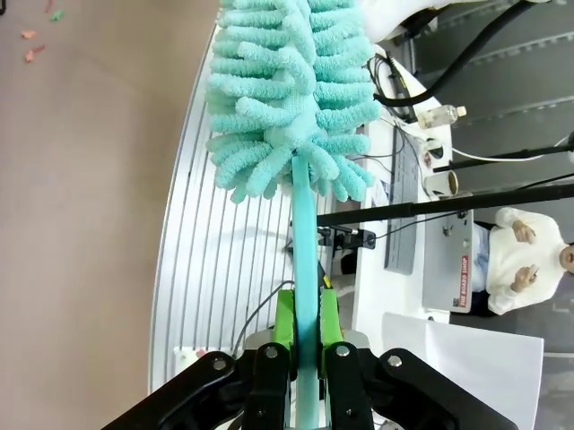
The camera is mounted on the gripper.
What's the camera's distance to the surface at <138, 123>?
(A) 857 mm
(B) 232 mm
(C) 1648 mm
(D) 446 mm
(D)
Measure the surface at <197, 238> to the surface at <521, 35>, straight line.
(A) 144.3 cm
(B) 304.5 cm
(B)
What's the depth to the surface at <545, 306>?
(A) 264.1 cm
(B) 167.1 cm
(B)
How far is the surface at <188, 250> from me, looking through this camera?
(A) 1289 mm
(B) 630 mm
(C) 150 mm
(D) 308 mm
(B)
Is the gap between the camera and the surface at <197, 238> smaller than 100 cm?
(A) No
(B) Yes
(B)
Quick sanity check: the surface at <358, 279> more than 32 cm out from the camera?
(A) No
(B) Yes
(B)
